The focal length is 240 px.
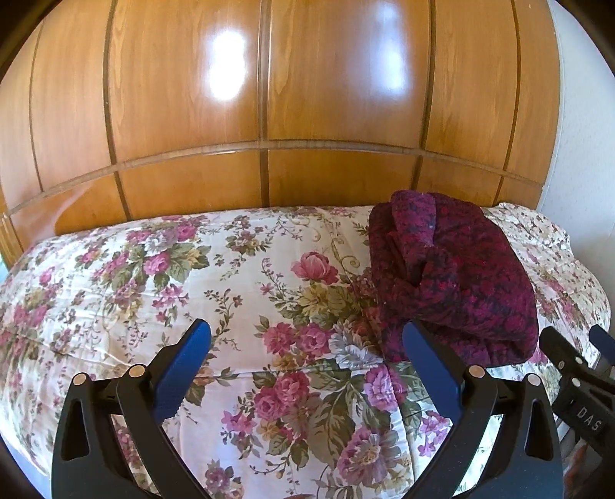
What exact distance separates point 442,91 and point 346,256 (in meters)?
0.511

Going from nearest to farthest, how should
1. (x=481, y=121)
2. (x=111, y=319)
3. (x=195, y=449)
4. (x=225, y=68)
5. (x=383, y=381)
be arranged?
1. (x=195, y=449)
2. (x=383, y=381)
3. (x=111, y=319)
4. (x=225, y=68)
5. (x=481, y=121)

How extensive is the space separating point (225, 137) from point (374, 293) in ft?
1.463

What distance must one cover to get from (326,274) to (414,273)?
0.576 ft

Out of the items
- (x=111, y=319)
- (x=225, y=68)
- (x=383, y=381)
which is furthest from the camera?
(x=225, y=68)

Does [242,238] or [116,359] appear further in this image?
[242,238]

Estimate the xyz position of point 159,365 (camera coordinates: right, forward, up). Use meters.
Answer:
(-0.054, 0.069, -0.040)

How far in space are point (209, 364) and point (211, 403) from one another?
0.156 feet

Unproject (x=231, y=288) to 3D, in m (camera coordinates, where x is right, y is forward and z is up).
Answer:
(-0.107, 0.331, -0.043)

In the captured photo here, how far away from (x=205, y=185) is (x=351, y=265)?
0.401 meters

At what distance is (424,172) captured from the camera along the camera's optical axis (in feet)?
1.870

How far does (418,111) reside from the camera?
45.6 cm

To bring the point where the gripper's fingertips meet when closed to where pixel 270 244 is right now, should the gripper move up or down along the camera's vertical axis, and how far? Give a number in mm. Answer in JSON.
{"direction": "up", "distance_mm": 59}

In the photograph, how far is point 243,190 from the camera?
21.72 inches

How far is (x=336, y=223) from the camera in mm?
468

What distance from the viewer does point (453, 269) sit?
6.66 inches

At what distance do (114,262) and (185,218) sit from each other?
201 millimetres

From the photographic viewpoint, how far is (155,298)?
31.5 centimetres

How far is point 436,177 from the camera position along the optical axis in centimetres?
58.3

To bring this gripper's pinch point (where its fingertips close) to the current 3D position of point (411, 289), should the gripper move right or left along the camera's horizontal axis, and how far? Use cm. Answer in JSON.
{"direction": "right", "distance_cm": 8.7}

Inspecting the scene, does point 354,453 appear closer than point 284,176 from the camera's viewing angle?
Yes

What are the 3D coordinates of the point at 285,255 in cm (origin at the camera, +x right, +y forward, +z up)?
(-3.3, 39.1, 0.4)

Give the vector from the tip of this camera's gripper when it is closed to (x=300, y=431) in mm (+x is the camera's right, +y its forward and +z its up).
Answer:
(-4, 43, -122)

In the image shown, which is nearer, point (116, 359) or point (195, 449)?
point (195, 449)

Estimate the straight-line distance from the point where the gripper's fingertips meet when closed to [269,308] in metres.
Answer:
0.179

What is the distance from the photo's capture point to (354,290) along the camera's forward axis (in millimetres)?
331

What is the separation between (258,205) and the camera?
0.582 metres
